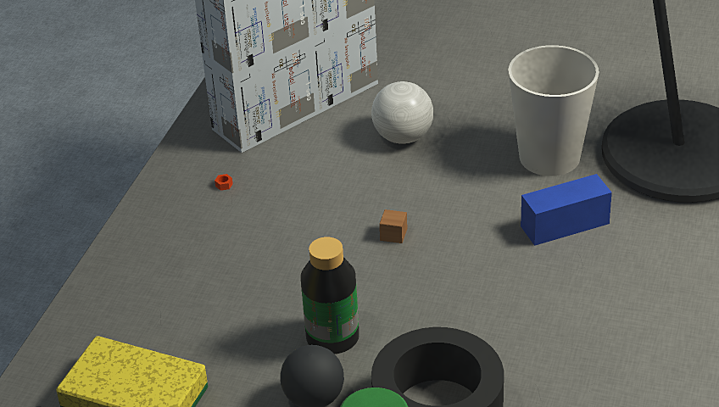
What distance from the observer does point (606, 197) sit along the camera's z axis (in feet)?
4.992

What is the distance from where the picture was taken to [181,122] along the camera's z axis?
5.613 ft

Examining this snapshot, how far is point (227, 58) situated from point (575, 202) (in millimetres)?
387

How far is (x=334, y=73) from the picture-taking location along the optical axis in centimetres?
169.5

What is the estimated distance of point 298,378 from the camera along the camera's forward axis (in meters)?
1.335

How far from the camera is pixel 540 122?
1.557 m

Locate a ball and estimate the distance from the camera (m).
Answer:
(312, 376), 1.333 m

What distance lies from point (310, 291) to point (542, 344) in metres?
0.223

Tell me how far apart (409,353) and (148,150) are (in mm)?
1451

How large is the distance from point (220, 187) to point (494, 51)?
38.7 cm

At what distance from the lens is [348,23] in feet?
5.482

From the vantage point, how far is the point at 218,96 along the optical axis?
1.646 metres

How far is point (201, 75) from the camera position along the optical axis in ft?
9.522

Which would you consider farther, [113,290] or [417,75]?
[417,75]

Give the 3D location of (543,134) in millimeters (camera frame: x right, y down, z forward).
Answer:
(188, -70, 1567)

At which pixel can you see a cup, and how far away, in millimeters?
[552,116], 1547 millimeters

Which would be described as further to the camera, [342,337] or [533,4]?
[533,4]

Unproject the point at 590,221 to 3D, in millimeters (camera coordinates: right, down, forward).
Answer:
(231, 18, 1534)
